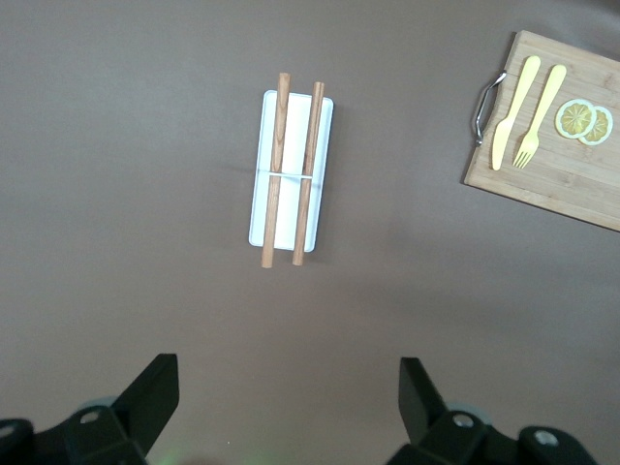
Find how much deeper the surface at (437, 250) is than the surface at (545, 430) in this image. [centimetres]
About 52.3 cm
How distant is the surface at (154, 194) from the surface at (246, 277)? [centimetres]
About 19.6 cm
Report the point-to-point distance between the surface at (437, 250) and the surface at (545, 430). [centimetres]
About 54.4 cm
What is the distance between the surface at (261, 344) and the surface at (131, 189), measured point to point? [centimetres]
About 32.9 cm
